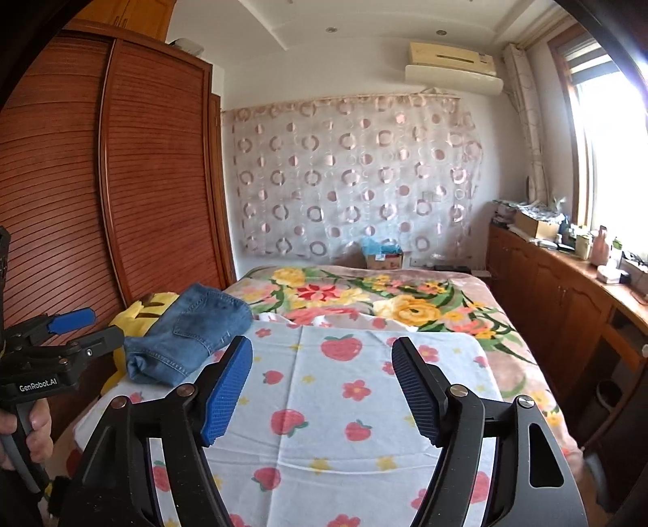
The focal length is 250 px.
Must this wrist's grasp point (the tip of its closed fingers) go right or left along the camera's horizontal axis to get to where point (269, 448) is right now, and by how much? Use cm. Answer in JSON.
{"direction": "left", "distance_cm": 6.8}

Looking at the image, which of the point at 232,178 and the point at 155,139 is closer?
the point at 155,139

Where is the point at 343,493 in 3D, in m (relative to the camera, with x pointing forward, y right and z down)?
(0.205, 0.024, 0.243)

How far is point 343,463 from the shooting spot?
0.245 metres

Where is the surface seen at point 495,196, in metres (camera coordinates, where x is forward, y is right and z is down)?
(1.763, 1.548, -0.723)

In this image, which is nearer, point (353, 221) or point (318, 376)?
point (318, 376)

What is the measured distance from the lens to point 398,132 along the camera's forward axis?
1766 millimetres

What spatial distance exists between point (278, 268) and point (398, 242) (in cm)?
110.5

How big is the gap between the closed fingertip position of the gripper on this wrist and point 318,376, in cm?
29.7

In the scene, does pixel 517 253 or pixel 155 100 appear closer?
pixel 155 100

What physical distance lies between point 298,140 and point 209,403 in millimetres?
2250

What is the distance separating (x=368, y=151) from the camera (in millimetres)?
1887

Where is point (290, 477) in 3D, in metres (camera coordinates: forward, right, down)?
(0.228, -0.036, 0.237)

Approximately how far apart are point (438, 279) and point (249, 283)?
110.9 centimetres

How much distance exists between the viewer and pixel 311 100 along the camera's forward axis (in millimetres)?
1794

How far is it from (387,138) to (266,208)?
1.249m

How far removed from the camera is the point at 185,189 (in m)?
1.082

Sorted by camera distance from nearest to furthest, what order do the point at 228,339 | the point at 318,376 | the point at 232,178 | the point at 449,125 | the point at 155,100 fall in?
1. the point at 318,376
2. the point at 228,339
3. the point at 155,100
4. the point at 449,125
5. the point at 232,178

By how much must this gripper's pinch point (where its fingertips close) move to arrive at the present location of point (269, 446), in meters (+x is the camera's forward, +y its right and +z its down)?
(0.140, -0.069, 0.184)

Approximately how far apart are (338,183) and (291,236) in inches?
25.47

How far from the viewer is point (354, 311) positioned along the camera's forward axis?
1.135 meters

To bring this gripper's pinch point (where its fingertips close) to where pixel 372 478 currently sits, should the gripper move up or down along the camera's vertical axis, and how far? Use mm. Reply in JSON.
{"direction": "down", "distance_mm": 199}

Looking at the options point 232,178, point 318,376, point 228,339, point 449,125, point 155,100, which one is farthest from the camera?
point 232,178

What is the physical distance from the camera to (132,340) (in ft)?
1.229

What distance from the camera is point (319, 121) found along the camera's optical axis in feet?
6.081

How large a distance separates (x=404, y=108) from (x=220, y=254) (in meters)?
1.841

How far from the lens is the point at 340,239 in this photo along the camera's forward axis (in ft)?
7.263
